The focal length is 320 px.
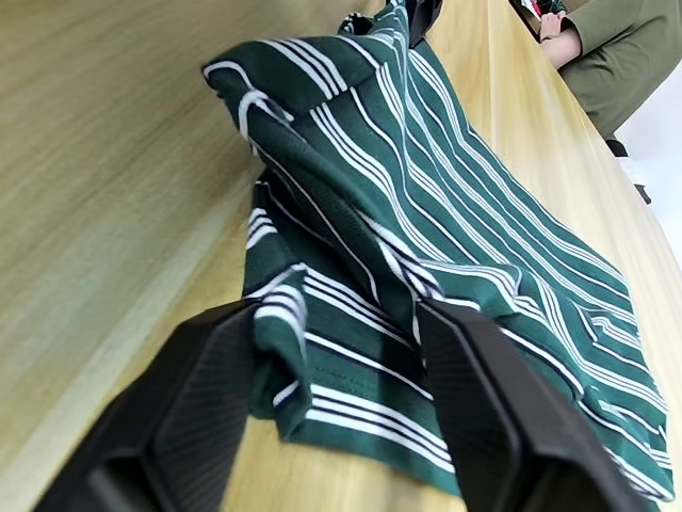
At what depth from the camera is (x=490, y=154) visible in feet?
0.839

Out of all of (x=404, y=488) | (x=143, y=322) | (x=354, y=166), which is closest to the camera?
(x=143, y=322)

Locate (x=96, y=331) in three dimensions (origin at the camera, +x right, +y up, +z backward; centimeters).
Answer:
(-5.8, -1.3, -7.7)

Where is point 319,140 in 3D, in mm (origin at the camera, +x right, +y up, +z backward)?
(-8, 50, -121)

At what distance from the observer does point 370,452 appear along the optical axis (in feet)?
0.339

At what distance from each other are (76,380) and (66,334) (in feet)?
0.035

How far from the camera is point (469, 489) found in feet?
0.218

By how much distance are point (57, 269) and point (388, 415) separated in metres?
0.102

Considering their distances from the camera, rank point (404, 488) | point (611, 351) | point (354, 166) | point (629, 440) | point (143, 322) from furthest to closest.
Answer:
point (611, 351)
point (629, 440)
point (354, 166)
point (404, 488)
point (143, 322)

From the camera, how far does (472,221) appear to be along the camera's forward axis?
0.197 meters

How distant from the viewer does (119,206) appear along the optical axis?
0.299ft

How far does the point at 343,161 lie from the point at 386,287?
52 mm

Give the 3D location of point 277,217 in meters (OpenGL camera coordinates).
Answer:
(-0.022, 0.020, -0.110)

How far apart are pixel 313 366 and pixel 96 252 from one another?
6.6 centimetres

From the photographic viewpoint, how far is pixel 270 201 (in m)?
0.112

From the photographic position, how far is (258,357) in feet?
0.287

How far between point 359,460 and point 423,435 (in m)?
0.026

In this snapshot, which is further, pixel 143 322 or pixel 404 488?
pixel 404 488

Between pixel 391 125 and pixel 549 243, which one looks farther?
pixel 549 243

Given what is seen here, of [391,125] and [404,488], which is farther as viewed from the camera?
[391,125]

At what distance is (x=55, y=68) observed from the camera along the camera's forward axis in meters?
0.095

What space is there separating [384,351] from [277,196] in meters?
0.066

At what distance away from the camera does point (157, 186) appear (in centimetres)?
9.9
